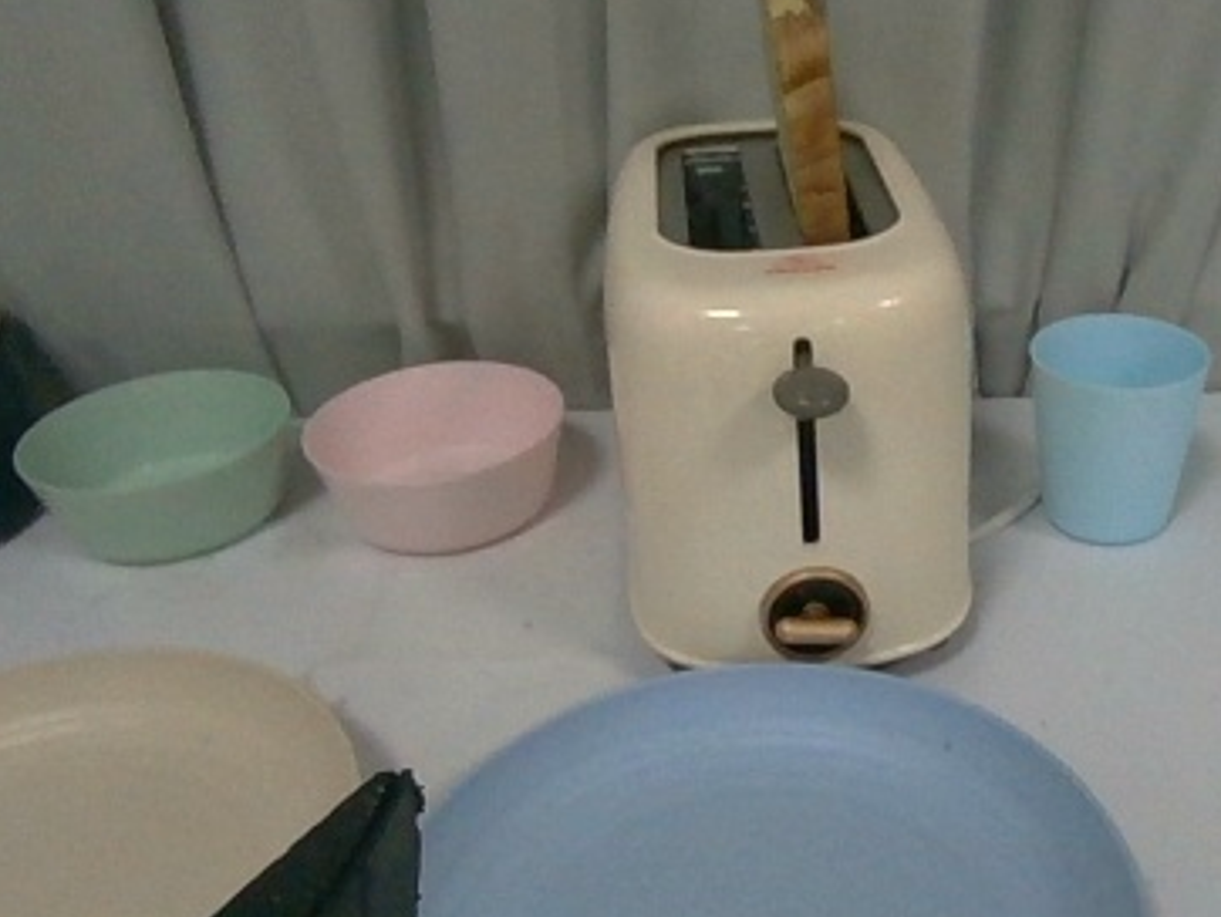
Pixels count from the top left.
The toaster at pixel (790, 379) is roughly 5.0 inches across.
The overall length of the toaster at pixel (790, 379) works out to 7.1 inches.
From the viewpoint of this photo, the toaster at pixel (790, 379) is 16.9 inches away.
